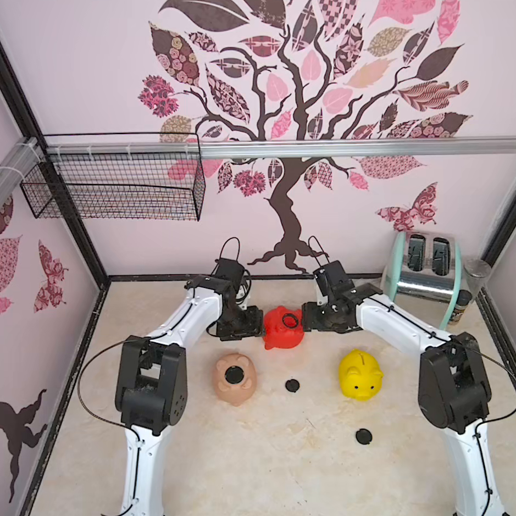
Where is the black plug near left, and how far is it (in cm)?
(234, 373), 91.3 cm
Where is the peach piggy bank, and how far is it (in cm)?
(235, 377), 90.8 cm
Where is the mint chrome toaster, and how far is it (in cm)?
(431, 263), 100.3 cm
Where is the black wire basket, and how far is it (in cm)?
(154, 187), 81.5 cm
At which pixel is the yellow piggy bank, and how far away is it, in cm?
(361, 378), 91.4 cm
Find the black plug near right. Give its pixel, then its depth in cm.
(365, 437), 90.8 cm
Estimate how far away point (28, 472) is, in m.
0.90
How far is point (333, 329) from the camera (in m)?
0.90
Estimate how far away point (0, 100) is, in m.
0.82
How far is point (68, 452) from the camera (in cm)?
89.1
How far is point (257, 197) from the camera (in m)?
1.08
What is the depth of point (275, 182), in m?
1.05
